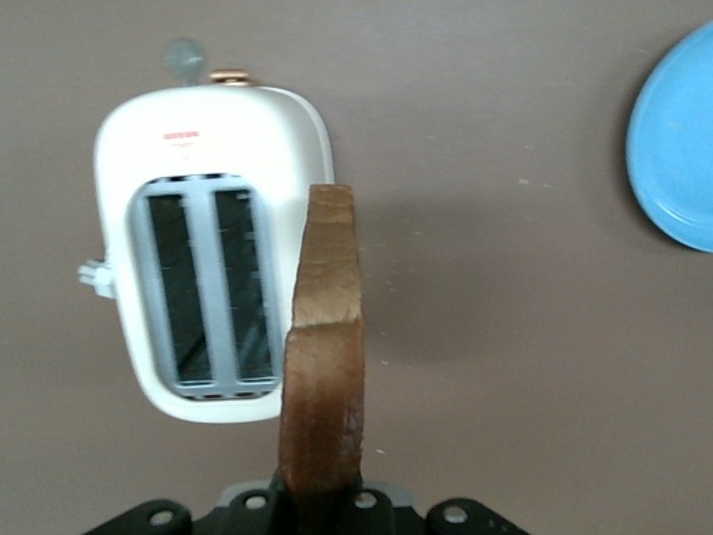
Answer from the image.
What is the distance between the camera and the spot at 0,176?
48.0 cm.
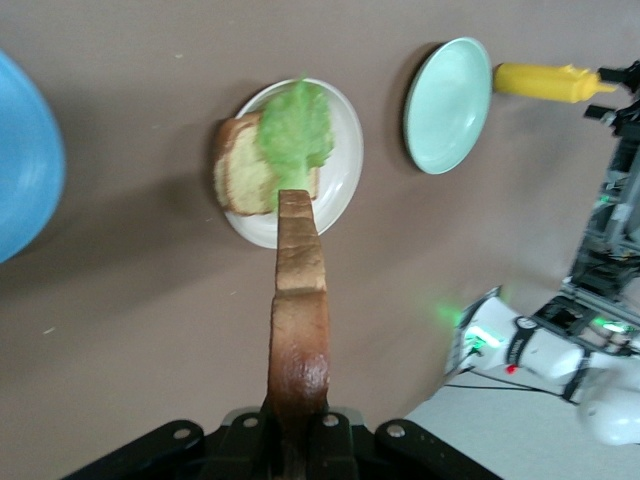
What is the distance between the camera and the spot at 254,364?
56.9 cm.
